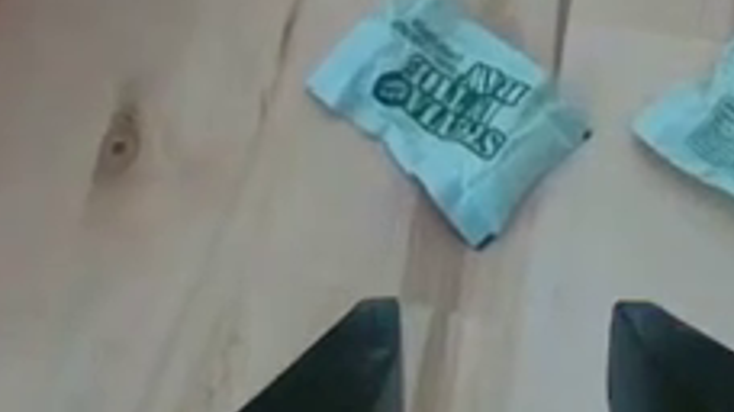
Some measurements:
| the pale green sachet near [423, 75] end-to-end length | 47 mm |
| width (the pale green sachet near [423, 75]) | 32 mm |
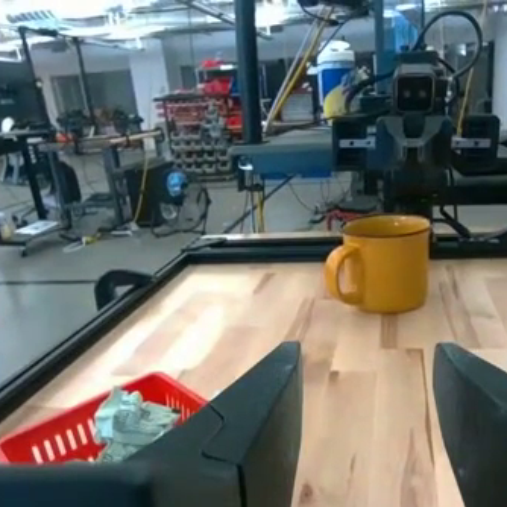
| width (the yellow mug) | 117 mm |
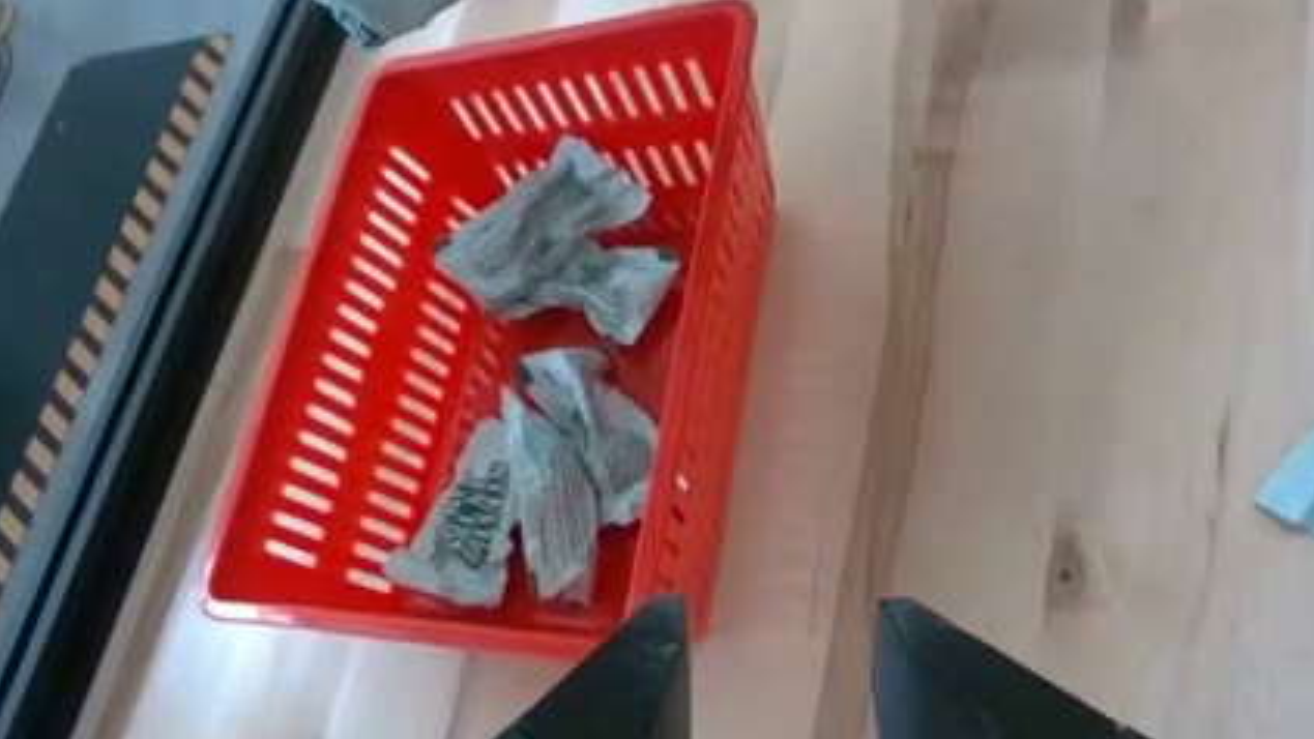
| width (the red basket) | 113 mm |
